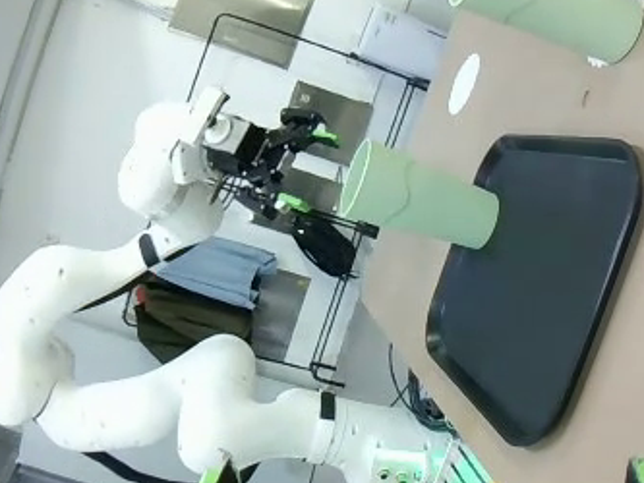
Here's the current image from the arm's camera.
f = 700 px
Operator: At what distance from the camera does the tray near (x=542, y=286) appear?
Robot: I'd say 593 millimetres.
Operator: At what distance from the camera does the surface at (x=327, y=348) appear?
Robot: I'd say 4575 millimetres.
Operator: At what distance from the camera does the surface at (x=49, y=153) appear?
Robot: I'd say 4209 millimetres.
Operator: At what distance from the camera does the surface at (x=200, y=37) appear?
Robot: I'd say 4242 millimetres.
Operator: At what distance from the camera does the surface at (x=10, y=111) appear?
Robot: I'd say 3882 millimetres.
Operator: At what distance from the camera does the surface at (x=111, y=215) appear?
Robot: I'd say 4300 millimetres.
